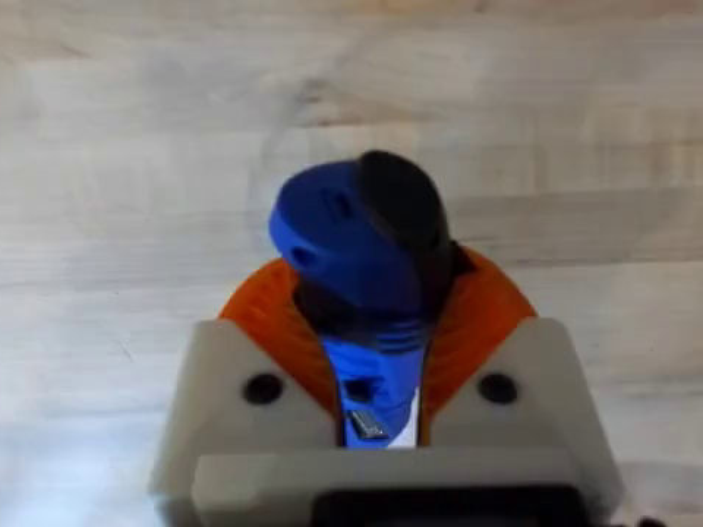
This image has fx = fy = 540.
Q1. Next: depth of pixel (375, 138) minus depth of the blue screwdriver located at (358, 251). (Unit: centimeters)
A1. My estimate is 20.3 cm.

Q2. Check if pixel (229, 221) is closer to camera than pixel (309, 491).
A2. no

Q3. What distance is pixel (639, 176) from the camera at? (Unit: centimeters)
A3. Looks like 34.2 cm.

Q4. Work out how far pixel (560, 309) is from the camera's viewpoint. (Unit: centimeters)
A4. The depth is 36.3 cm.

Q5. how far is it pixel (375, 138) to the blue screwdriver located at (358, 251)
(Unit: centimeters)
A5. ~21.8 cm

